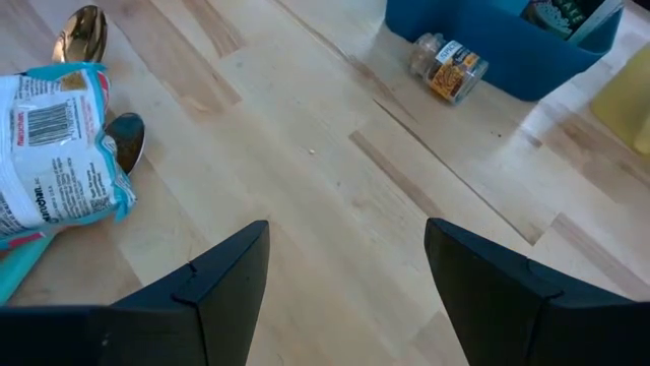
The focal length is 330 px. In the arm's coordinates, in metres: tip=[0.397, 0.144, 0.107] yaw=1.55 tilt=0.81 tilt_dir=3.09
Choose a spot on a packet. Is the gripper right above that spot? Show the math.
Packet: pixel (66, 188)
Where the gripper would land: (335, 289)
Offset right in the image ~ -0.154 m
Offset up in the image ~ 0.045 m
Image right, in the arm's axes = (cos(yaw), sin(yaw)) = (cos(1.55), sin(1.55)) = (0.021, 1.000)
Image up, in the arm's axes = (-sin(yaw), cos(yaw)) = (-1.000, 0.021)
Move = offset right * image right + offset up * image up = -0.154 * (0.021, 1.000) + 0.045 * (-1.000, 0.021) = (-0.048, -0.153) m
New position = tip + move = (0.397, 0.144) + (-0.048, -0.153) = (0.349, -0.009) m
Length of the move = sqrt((-0.048)**2 + (-0.153)**2) = 0.160 m
Lined up (within 0.02 m)? 0.160 >= 0.02, so no
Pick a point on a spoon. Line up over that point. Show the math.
Spoon: pixel (79, 46)
Where the gripper would land: (335, 289)
Offset right in the image ~ -0.200 m
Offset up in the image ~ 0.174 m
Image right, in the arm's axes = (cos(yaw), sin(yaw)) = (cos(1.55), sin(1.55)) = (0.021, 1.000)
Image up, in the arm's axes = (-sin(yaw), cos(yaw)) = (-1.000, 0.021)
Move = offset right * image right + offset up * image up = -0.200 * (0.021, 1.000) + 0.174 * (-1.000, 0.021) = (-0.178, -0.196) m
New position = tip + move = (0.397, 0.144) + (-0.178, -0.196) = (0.219, -0.052) m
Length of the move = sqrt((-0.178)**2 + (-0.196)**2) = 0.265 m
Already lined up (within 0.02 m)? 0.265 >= 0.02, so no
